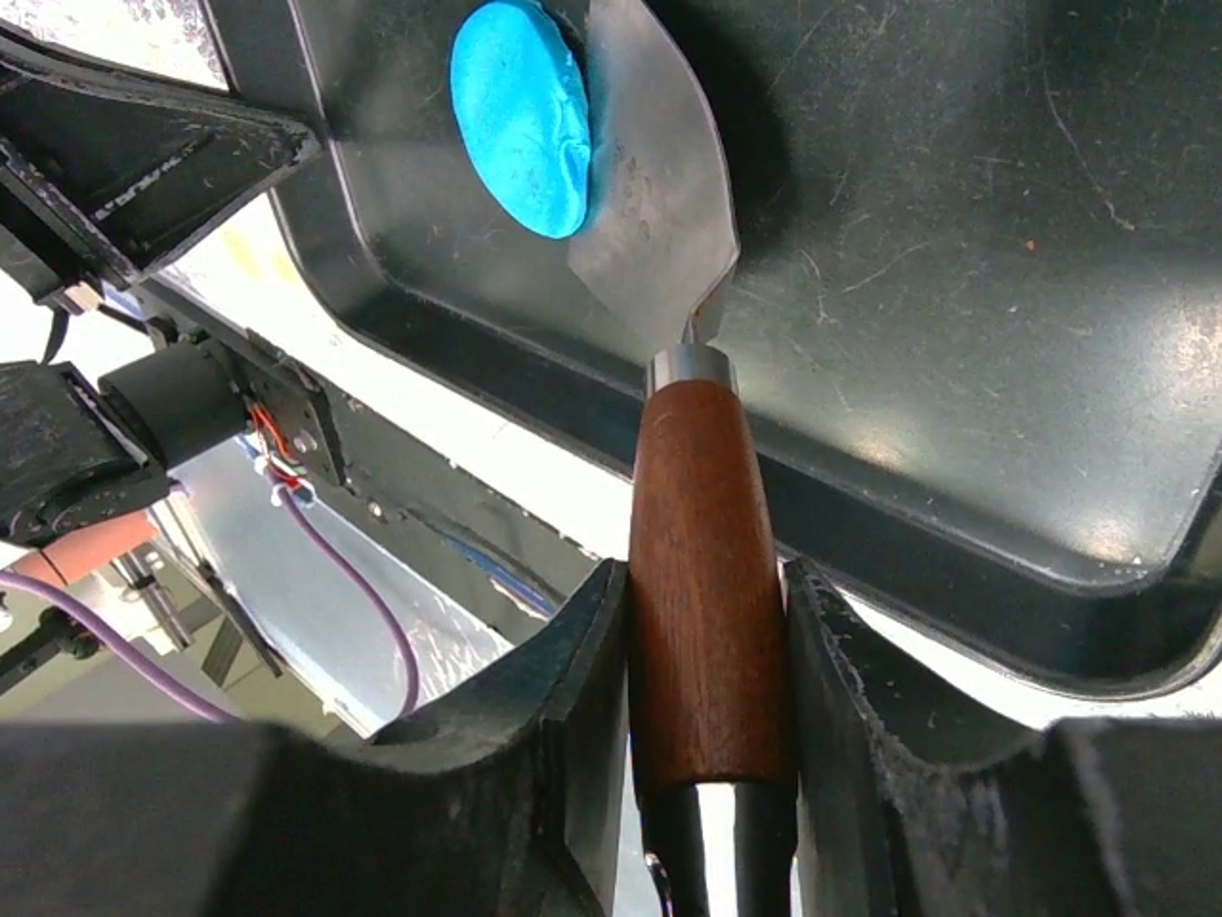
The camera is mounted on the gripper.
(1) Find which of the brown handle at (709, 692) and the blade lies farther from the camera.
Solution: The blade.
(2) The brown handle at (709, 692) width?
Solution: 0.022 meters.
